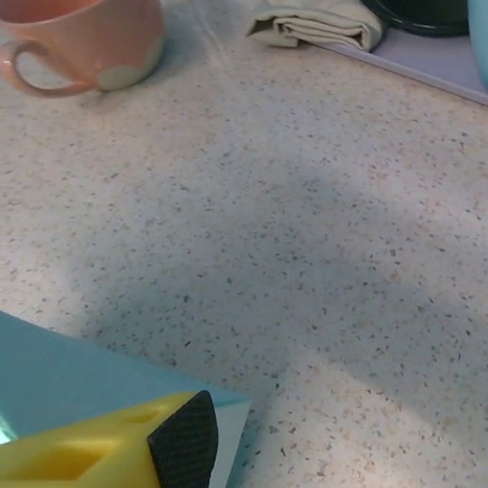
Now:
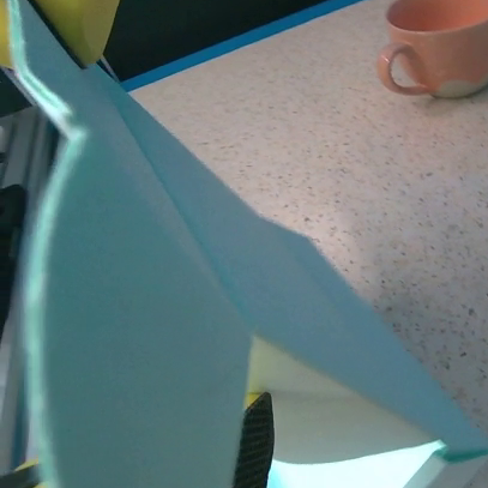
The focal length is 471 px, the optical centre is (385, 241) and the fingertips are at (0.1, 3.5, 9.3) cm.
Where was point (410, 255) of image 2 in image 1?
[111, 267]
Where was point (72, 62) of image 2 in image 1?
out of view
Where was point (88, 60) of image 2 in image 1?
out of view
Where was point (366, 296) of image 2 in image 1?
[70, 330]
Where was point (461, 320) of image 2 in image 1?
[178, 311]
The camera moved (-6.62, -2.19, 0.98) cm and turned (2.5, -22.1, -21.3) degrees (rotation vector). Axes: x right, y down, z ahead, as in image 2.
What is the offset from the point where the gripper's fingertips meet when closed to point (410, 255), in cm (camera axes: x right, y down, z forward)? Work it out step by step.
Match in image 1: (111, 267)
Lens distortion: small
With the camera's turn undone = (111, 267) rotated by (-2.5, 22.1, 21.3) degrees = (319, 225)
Parallax in x = 319 - 410 = -91 px
Pixels from centre = 319 - 385 = -66 px
Depth = (focal length * move right - pixels from centre * move ahead) / parallax = (471 * (-6.62) - (-66) * 0.98) / (-91) = (-3118.02 - (-64.68)) / (-91) = -3053.34 / (-91) = 33.6 cm
Right of the camera = (x - centre x) * depth / focal length = (410 - 385) * 33.6 / 471 = 1.8 cm
Down from the camera = (y - centre y) * depth / focal length = (255 - 241) * 33.6 / 471 = 1.0 cm
Offset = (right, down, depth) - fingertips = (1.8, 1.0, 33.6) - (0.1, 3.5, 9.3) = (1.7, -2.5, 24.3) cm
Would closing now pinch that exact spot? no
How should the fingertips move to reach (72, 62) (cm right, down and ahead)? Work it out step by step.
Match in image 1: out of view, so can't triangulate
Estimated depth ~ 8.2 cm
Right of the camera = (x - centre x) * depth / focal length = (72 - 385) * 8.2 / 471 = -5.4 cm
Down from the camera = (y - centre y) * depth / focal length = (62 - 241) * 8.2 / 471 = -3.1 cm
Offset = (right, down, depth) - fingertips = (-5.4, -3.1, 8.2) - (0.1, 3.5, 9.3) = (-5.5, -6.6, -1.1) cm
Would closing now pinch that exact spot? no
